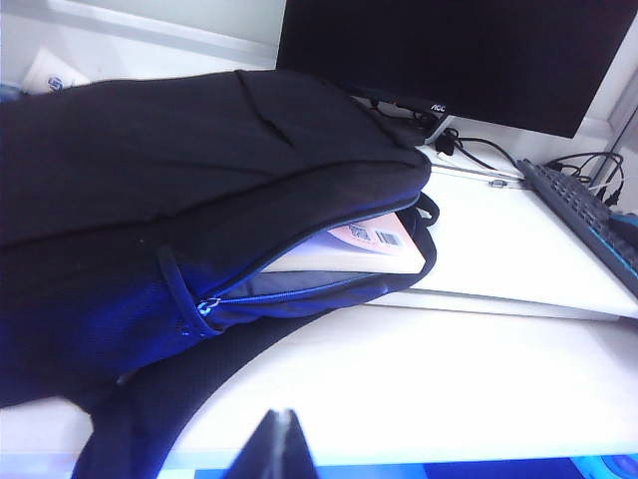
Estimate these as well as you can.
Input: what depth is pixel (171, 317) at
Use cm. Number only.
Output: 31.6
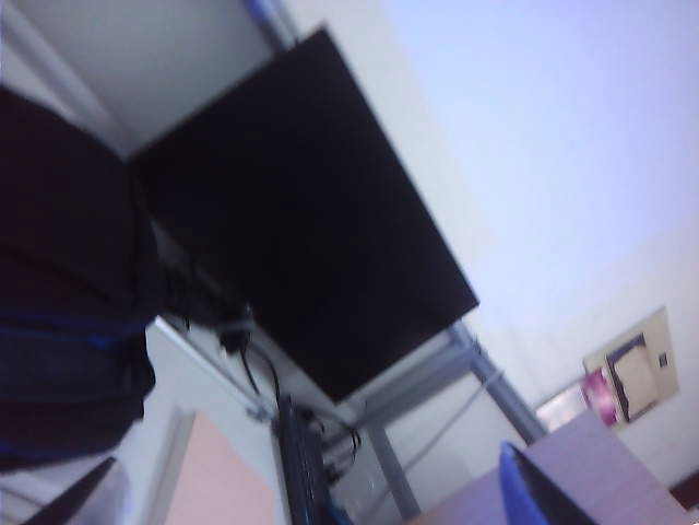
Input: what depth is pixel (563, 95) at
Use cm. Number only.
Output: 85.1
